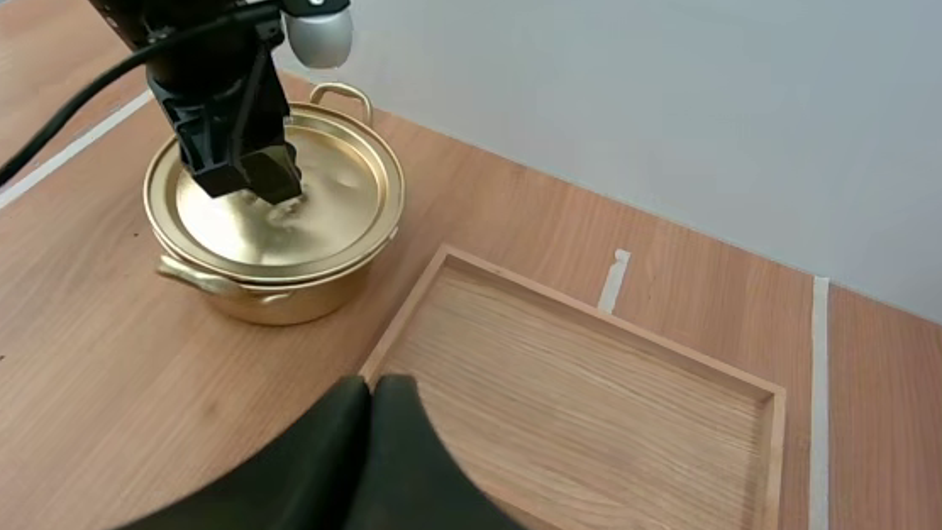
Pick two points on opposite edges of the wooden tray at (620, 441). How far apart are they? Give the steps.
Real size ≈ 25.5 cm
Edges: (385, 336), (777, 519)
Apparent size = √((777 − 385)² + (519 − 336)²) = 433 px
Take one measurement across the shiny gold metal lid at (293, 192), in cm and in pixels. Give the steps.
Real size ≈ 16.6 cm
Edges: (159, 241), (393, 156)
Apparent size = √((393 − 159)² + (241 − 156)²) = 249 px
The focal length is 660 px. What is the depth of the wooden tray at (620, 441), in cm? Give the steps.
Depth = focal length × real size / apparent size = 660 × 25.5 / 433 = 38.9 cm
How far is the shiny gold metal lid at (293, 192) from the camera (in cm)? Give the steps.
Depth = focal length × real size / apparent size = 660 × 16.6 / 249 = 44.0 cm
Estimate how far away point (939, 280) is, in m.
0.51
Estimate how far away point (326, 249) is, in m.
0.41
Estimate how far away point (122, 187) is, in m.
0.52
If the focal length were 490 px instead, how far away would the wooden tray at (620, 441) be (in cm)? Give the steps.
Depth = focal length × real size / apparent size = 490 × 25.5 / 433 = 28.9 cm
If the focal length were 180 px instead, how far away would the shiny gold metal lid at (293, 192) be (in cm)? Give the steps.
Depth = focal length × real size / apparent size = 180 × 16.6 / 249 = 12.0 cm
